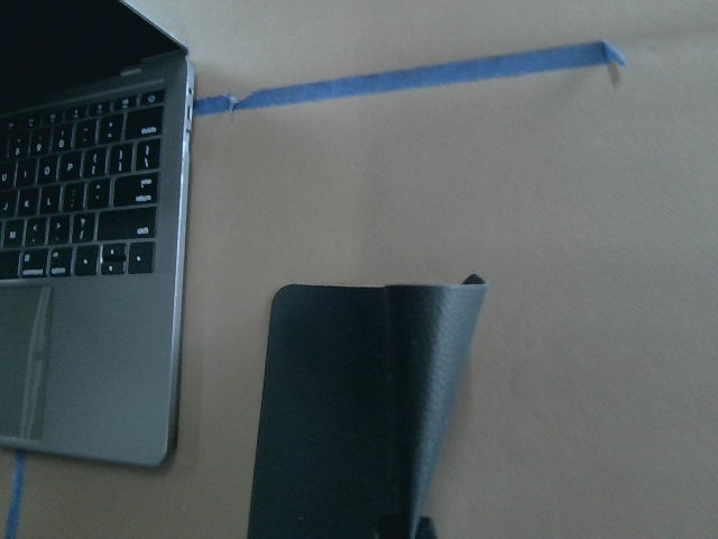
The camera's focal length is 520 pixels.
In this image, the depth of point (312, 501) is roughly 0.225 metres.
The distance from the camera to point (131, 392) exceeds that to point (462, 35) by 0.037 metres.
From where the picture was taken, point (698, 140) is about 0.194 metres away.
Looking through the camera, point (292, 334) is about 0.239 metres away.
Looking through the camera, point (95, 32) is about 0.260 metres away.
In this image, the depth of point (517, 248) is roughly 0.210 metres.
Point (462, 35) and point (312, 501) are 0.215 metres apart.
